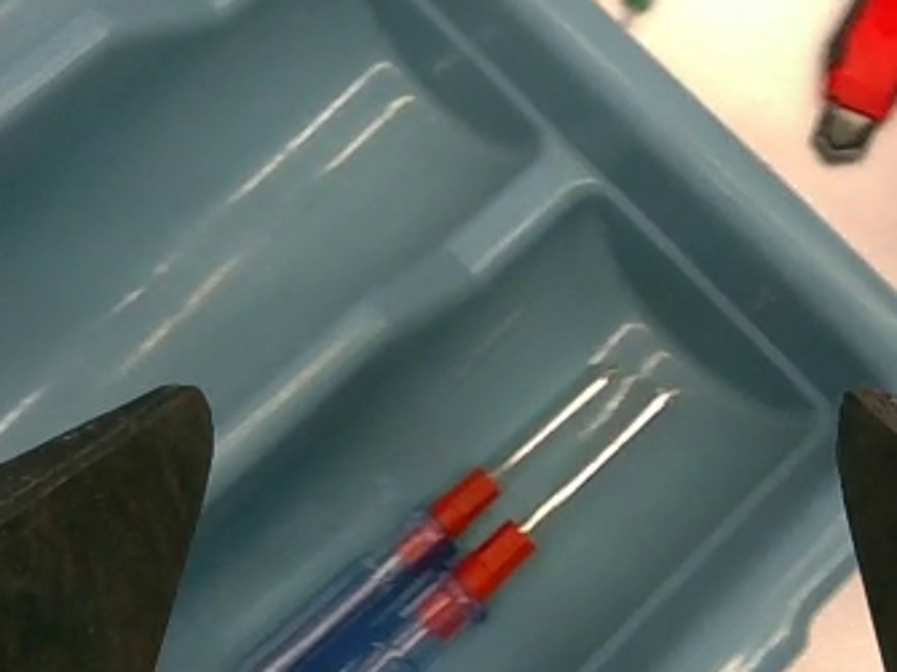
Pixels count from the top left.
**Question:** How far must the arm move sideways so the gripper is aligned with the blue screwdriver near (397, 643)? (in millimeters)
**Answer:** left 43mm

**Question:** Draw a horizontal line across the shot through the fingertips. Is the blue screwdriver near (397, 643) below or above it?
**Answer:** below

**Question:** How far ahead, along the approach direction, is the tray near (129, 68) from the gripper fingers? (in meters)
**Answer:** 0.168m

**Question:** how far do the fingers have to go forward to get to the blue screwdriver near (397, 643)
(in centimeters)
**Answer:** 3.6cm

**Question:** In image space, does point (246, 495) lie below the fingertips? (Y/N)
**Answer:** Y

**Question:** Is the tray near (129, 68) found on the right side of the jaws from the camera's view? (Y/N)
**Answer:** N

